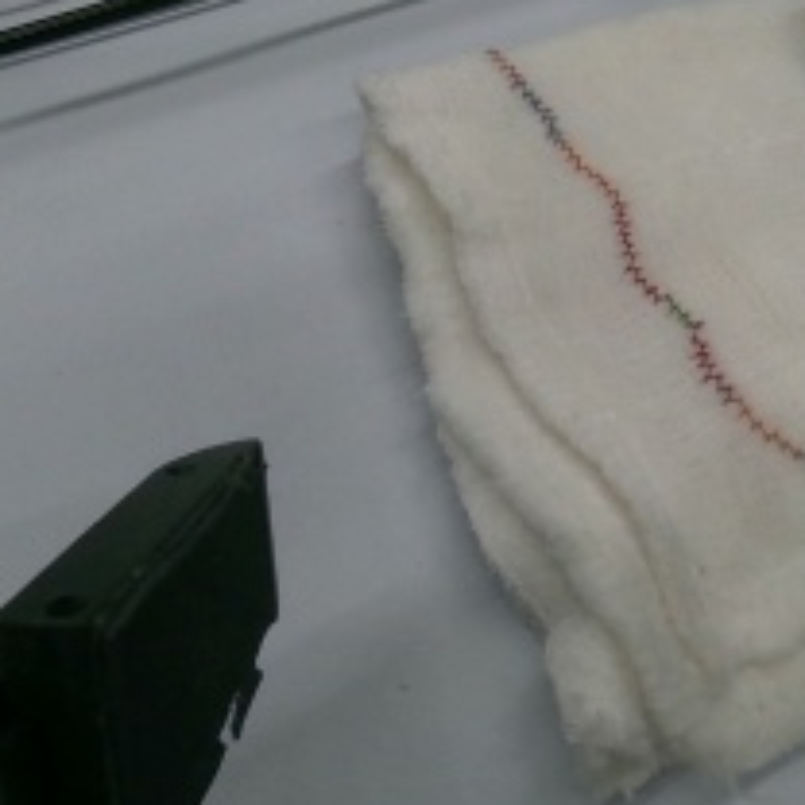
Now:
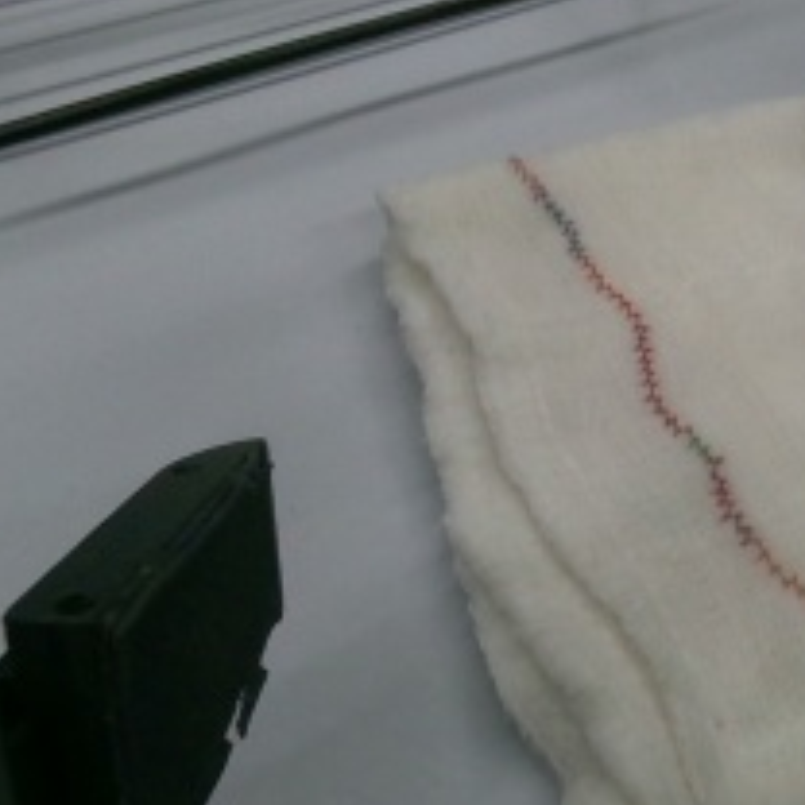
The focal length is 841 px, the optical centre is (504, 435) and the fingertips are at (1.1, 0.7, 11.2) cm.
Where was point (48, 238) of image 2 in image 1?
[32, 143]
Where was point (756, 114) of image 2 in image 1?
[736, 8]
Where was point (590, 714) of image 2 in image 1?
[571, 556]
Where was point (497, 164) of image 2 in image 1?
[475, 56]
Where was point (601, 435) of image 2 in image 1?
[581, 304]
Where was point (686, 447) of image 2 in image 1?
[667, 313]
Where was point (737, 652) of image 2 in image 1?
[719, 503]
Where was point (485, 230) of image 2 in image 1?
[463, 116]
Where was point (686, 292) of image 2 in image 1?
[665, 170]
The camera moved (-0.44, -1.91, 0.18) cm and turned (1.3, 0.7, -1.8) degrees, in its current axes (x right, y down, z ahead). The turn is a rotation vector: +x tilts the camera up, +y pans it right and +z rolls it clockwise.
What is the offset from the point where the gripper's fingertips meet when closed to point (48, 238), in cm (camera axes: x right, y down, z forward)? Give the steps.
Same point in image 1: (32, 143)
Lens distortion: small
Corrected for the turn = (32, 143) rotated by (-1.3, -0.7, 1.8) degrees = (31, 148)
Parallax in y = 148 − 238 = -90 px
Pixels from centre = 148 − 435 = -287 px
Depth = (focal length × move down − pixels from centre × move ahead) ÷ parallax = (841 × (-1.91) − (-287) × 0.18) ÷ (-90) = (-1606.31 − (-51.66)) ÷ (-90) = -1554.65 ÷ (-90) = 17.3 cm
Right of the camera = (x − centre x) × depth ÷ focal length = (48 − 504) × 17.3 ÷ 841 = -9.4 cm
Down from the camera = (y − centre y) × depth ÷ focal length = (238 − 435) × 17.3 ÷ 841 = -4.1 cm
From the fingertips = (right, down, depth) − fingertips = (-9.4, -4.1, 17.3) − (1.1, 0.7, 11.2) = (-10.5, -4.8, 6.1) cm
Between the fingers? no
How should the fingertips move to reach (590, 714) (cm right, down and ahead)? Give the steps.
Same point in image 1: (571, 556)
Lens distortion: small
Corrected for the turn = (571, 556) rotated by (-1.3, -0.7, 1.8) degrees = (557, 577)
Parallax in y = 577 − 714 = -137 px
Pixels from centre = 577 − 435 = 142 px
Depth = (focal length × move down − pixels from centre × move ahead) ÷ parallax = (841 × (-1.91) − 142 × 0.18) ÷ (-137) = (-1606.31 − 25.56) ÷ (-137) = -1631.87 ÷ (-137) = 11.9 cm
Right of the camera = (x − centre x) × depth ÷ focal length = (590 − 504) × 11.9 ÷ 841 = 1.2 cm
Down from the camera = (y − centre y) × depth ÷ focal length = (714 − 435) × 11.9 ÷ 841 = 3.9 cm
From the fingertips = (right, down, depth) − fingertips = (1.2, 3.9, 11.9) − (1.1, 0.7, 11.2) = (0.1, 3.2, 0.7) cm
Between the fingers? no
